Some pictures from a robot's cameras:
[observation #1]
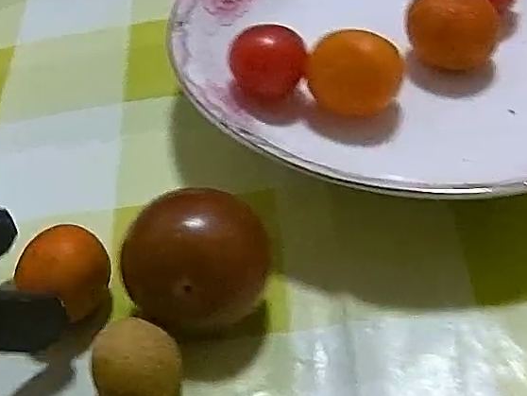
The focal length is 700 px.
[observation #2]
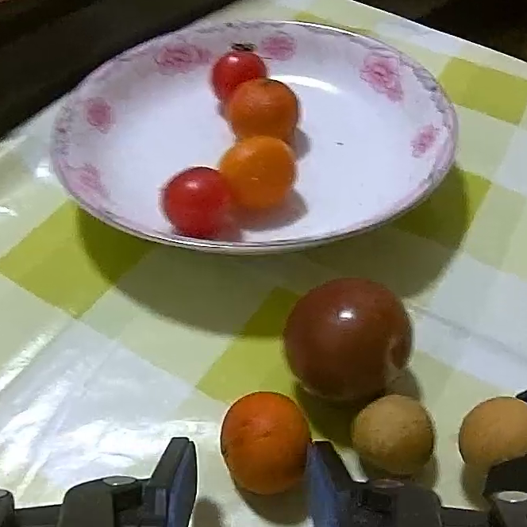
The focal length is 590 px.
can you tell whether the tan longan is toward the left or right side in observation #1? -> Left.
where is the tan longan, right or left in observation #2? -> Right.
